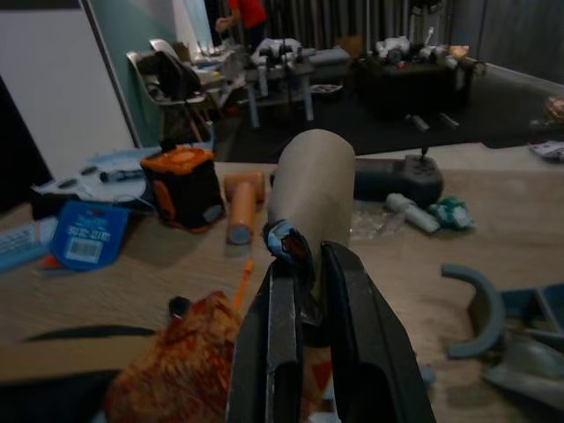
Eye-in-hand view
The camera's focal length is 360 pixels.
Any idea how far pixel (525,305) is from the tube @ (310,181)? 0.227 m
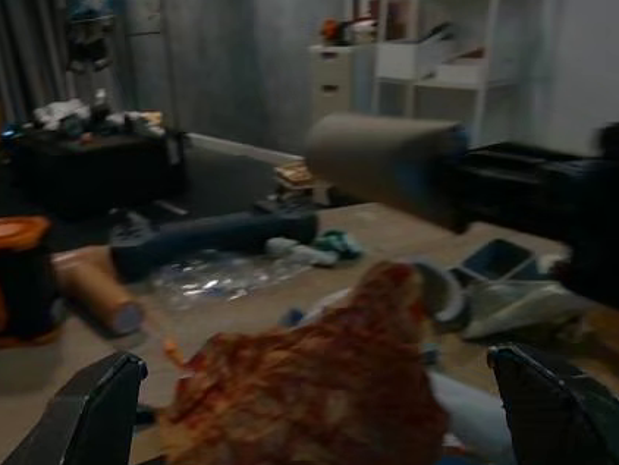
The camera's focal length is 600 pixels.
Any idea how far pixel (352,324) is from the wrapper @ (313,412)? 0.048 m
